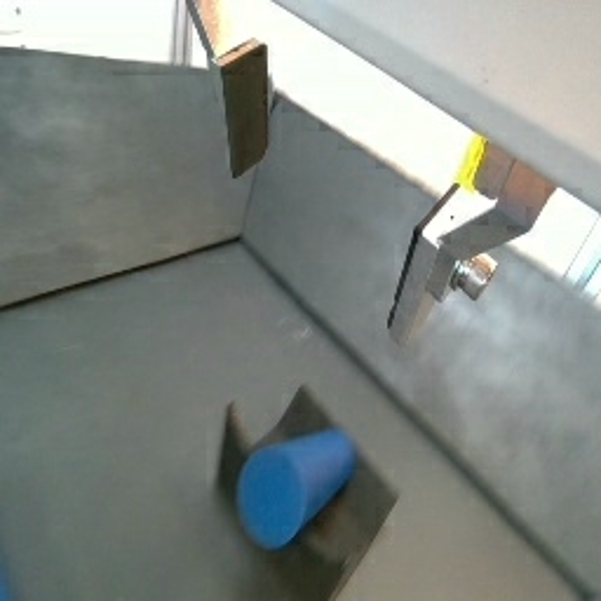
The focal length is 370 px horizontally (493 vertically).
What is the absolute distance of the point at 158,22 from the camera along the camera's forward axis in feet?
2.936

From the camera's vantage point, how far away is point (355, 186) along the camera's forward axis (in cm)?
54.8

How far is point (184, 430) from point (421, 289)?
291mm

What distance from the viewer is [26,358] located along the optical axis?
35.4cm

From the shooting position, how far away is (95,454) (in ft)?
1.018

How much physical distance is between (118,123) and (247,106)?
41.4 centimetres

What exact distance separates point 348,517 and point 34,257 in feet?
1.266

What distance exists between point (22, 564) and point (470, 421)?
16.53 inches

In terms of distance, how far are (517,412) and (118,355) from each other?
43.4cm

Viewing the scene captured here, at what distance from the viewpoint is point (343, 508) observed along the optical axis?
0.331 metres

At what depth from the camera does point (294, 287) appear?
0.534 m

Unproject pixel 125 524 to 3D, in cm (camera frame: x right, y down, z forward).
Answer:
(-13.0, 12.9, 28.1)

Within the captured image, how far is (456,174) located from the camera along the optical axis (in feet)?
1.775

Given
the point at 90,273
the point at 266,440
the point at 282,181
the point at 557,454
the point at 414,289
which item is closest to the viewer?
the point at 414,289

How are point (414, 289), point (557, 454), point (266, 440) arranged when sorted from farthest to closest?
point (557, 454), point (266, 440), point (414, 289)

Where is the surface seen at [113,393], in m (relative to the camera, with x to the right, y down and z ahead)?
(-0.174, 0.066, 0.354)

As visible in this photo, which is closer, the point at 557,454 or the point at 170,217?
the point at 557,454

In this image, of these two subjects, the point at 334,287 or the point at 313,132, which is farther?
the point at 313,132

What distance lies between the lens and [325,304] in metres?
0.510

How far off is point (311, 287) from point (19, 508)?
1.201 ft

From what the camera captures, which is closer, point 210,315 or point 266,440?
point 266,440

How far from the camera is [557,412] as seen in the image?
390 millimetres

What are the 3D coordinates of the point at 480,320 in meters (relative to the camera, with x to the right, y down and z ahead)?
(0.225, 0.016, 0.440)
